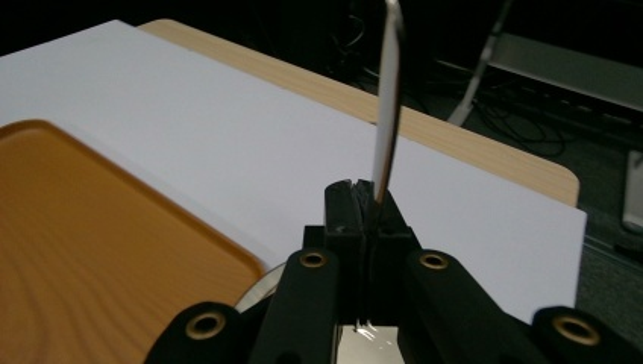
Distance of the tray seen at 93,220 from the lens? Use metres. ~0.301 metres
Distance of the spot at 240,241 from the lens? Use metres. ~0.295 metres
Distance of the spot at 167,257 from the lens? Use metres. ~0.278 metres
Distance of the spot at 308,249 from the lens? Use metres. ~0.076 metres
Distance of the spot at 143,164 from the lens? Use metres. ~0.357 metres
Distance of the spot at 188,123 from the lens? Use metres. ~0.406 metres
